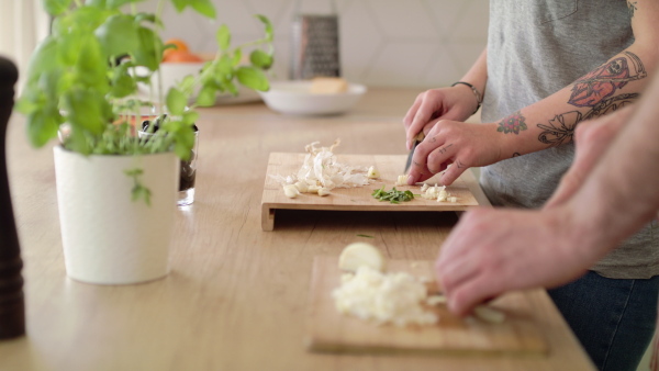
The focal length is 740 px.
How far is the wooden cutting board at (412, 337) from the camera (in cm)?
77.6
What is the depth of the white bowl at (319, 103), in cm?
226.8
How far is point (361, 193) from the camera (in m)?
1.19
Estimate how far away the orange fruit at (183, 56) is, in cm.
239.8
